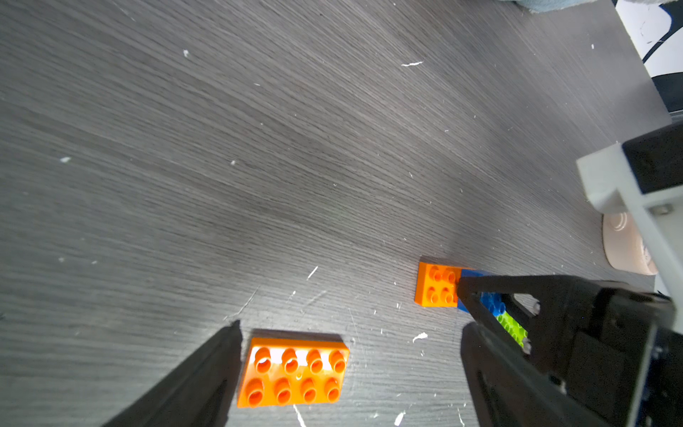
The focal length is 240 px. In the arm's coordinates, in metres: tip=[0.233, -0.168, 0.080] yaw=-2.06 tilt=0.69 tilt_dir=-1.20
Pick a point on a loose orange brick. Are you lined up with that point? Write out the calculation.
Loose orange brick: pixel (294, 371)
Where the gripper would land if it went straight down: (297, 293)
Offset right in the picture ≈ -0.005 m
Offset up in the picture ≈ -0.039 m
Picture right, in the arm's axes = (cos(yaw), sin(yaw)) = (cos(-2.06), sin(-2.06)) = (-0.470, -0.883)
Picture up, in the arm's axes = (-sin(yaw), cos(yaw)) = (0.883, -0.470)
Move = offset right * picture right + offset up * picture up = -0.005 * (-0.470, -0.883) + (-0.039) * (0.883, -0.470) = (-0.032, 0.023) m
Target = tip + move = (0.233, -0.168) + (-0.032, 0.023) = (0.201, -0.145) m
Length of the move = sqrt((-0.032)^2 + 0.023^2) = 0.039 m
Lined up (within 0.02 m)? 0.039 >= 0.02, so no
